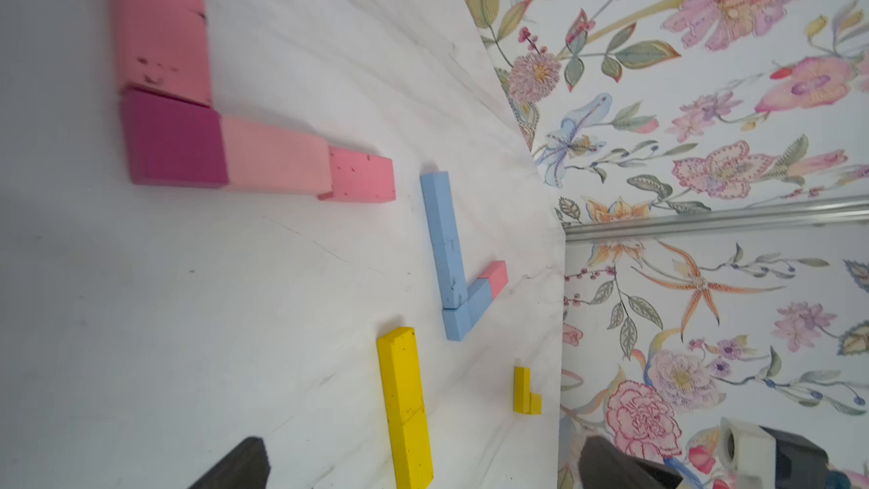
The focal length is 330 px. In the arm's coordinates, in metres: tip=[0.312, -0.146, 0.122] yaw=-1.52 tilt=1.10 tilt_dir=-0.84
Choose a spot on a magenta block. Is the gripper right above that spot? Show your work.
Magenta block: at (173, 142)
Spot straight below the gripper: (228, 403)
Offset right in the image ≈ -0.037 m
Offset up in the image ≈ 0.101 m
Image right, in the arm's axes = (cos(yaw), sin(yaw)) = (cos(-1.52), sin(-1.52)) = (0.051, -0.999)
Image up, in the arm's axes = (-sin(yaw), cos(yaw)) = (0.999, 0.051)
Move = offset right × image right + offset up × image up = -0.037 × (0.051, -0.999) + 0.101 × (0.999, 0.051) = (0.099, 0.042) m
Target = tip + move = (0.312, -0.146) + (0.099, 0.042) = (0.411, -0.104) m
Distance to move = √(0.099² + 0.042²) = 0.108 m
Lined up (within 0.02 m)? 0.108 ≥ 0.02, so no
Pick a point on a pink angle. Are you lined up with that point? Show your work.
Pink angle: at (244, 152)
Spot straight below the gripper: (228, 403)
Offset right in the image ≈ -0.010 m, after correcting for the viewing angle (in raw pixels, the point is right of the landing spot)
Offset up in the image ≈ 0.108 m
Image right, in the arm's axes = (cos(yaw), sin(yaw)) = (cos(-1.52), sin(-1.52)) = (0.051, -0.999)
Image up, in the arm's axes = (-sin(yaw), cos(yaw)) = (0.999, 0.051)
Move = offset right × image right + offset up × image up = -0.010 × (0.051, -0.999) + 0.108 × (0.999, 0.051) = (0.107, 0.015) m
Target = tip + move = (0.312, -0.146) + (0.107, 0.015) = (0.419, -0.131) m
Distance to move = √(0.107² + 0.015²) = 0.108 m
Lined up (within 0.02 m)? 0.108 ≥ 0.02, so no
